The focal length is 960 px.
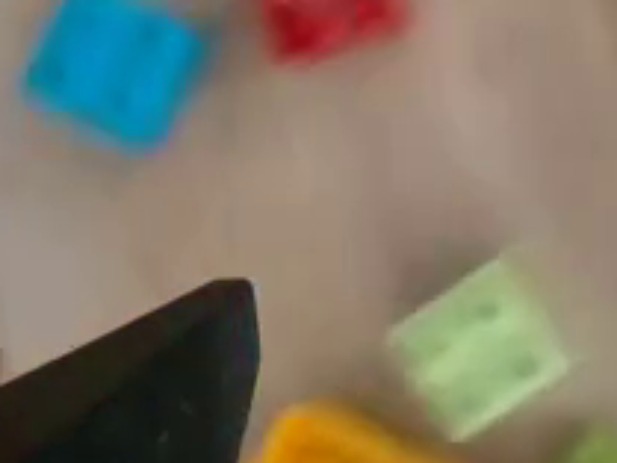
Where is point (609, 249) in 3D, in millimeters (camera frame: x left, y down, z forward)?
(-76, 5, 236)

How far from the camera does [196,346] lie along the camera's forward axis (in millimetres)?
96

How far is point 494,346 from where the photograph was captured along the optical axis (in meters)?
0.226

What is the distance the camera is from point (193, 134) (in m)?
0.261

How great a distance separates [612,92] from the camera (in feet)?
0.763

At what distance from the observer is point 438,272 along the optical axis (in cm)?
24.8

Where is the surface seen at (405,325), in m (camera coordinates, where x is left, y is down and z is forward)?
(-0.024, 0.022, 0.232)

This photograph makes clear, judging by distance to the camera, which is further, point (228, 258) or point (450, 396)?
point (228, 258)

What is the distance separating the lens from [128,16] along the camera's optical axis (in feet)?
0.793

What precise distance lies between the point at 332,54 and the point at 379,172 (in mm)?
32

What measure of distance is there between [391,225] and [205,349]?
15.6cm

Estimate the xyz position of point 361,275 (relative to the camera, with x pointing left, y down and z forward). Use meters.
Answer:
(-0.014, 0.011, 0.254)

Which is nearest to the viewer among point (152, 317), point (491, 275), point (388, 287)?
point (152, 317)

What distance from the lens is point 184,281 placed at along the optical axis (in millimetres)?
266

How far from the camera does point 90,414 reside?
8.1 cm

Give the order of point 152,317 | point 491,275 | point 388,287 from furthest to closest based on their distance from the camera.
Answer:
1. point 388,287
2. point 491,275
3. point 152,317

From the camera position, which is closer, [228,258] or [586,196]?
[586,196]

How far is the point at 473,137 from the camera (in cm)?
24.3

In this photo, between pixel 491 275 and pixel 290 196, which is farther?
pixel 290 196

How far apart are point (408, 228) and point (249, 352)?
14.4cm

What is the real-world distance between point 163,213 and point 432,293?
0.238 feet

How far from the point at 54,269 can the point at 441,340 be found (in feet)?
0.350
